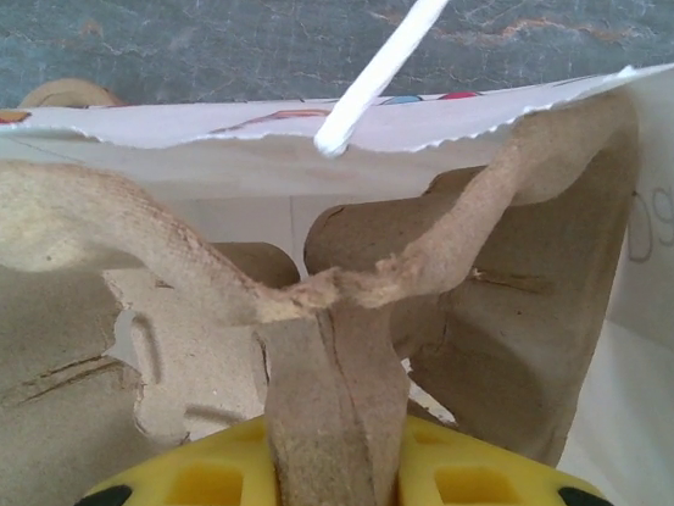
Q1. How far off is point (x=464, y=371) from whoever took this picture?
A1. 13.1cm

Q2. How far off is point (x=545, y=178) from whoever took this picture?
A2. 8.1cm

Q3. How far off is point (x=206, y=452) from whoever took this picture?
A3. 7.3cm

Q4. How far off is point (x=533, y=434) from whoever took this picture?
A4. 12.4cm

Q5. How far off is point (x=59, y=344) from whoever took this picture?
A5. 10.9cm

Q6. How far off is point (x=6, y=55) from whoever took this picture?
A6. 37.9cm

